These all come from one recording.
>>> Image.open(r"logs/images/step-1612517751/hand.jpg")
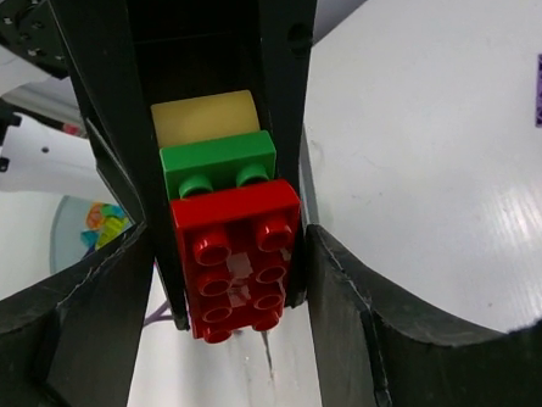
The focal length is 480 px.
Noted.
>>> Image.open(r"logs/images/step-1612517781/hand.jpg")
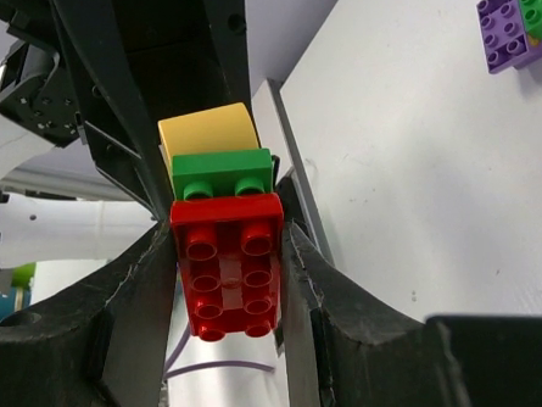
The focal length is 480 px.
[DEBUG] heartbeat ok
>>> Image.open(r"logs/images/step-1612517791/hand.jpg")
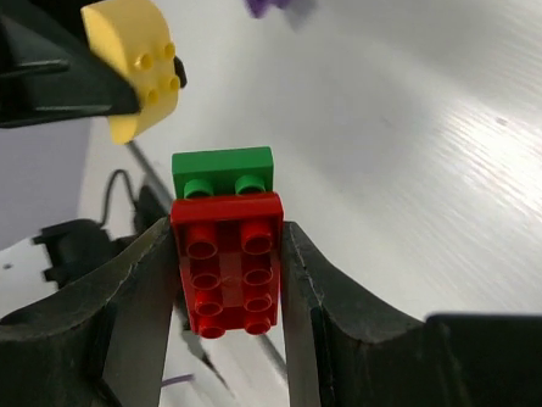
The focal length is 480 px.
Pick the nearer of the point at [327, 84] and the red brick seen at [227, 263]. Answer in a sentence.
From the camera's viewpoint, the closer of the point at [327, 84] and the red brick seen at [227, 263] is the red brick seen at [227, 263].
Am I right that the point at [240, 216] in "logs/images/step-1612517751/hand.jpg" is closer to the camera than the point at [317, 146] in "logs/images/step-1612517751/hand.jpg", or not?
yes
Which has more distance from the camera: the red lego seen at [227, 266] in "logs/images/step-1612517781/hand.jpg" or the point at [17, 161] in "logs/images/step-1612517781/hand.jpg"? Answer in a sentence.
Of the two, the point at [17, 161] in "logs/images/step-1612517781/hand.jpg" and the red lego seen at [227, 266] in "logs/images/step-1612517781/hand.jpg", the farther is the point at [17, 161] in "logs/images/step-1612517781/hand.jpg".
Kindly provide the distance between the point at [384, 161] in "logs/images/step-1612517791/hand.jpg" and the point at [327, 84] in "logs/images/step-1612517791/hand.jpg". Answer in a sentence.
Measured in 3D, the distance from the point at [384, 161] in "logs/images/step-1612517791/hand.jpg" to the point at [327, 84] in "logs/images/step-1612517791/hand.jpg" is 7.6 cm.
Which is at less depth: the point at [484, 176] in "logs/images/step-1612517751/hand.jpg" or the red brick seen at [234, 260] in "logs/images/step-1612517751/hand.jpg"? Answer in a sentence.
Of the point at [484, 176] in "logs/images/step-1612517751/hand.jpg" and the red brick seen at [234, 260] in "logs/images/step-1612517751/hand.jpg", nearest the camera position is the red brick seen at [234, 260] in "logs/images/step-1612517751/hand.jpg".
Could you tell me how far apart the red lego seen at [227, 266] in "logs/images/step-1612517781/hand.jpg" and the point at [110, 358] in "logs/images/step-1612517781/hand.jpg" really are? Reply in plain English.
Straight-line distance, the red lego seen at [227, 266] in "logs/images/step-1612517781/hand.jpg" to the point at [110, 358] in "logs/images/step-1612517781/hand.jpg": 7.4 cm.
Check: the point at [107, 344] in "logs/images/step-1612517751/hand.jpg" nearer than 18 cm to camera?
yes
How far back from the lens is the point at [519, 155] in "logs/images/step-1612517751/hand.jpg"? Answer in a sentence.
The camera sees the point at [519, 155] in "logs/images/step-1612517751/hand.jpg" at a depth of 41.4 cm.
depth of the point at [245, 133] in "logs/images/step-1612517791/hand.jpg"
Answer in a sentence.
The z-distance from the camera to the point at [245, 133] in "logs/images/step-1612517791/hand.jpg" is 44.9 cm.
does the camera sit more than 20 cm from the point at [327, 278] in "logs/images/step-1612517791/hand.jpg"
no
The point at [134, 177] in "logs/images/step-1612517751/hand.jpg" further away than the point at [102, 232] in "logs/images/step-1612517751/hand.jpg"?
no
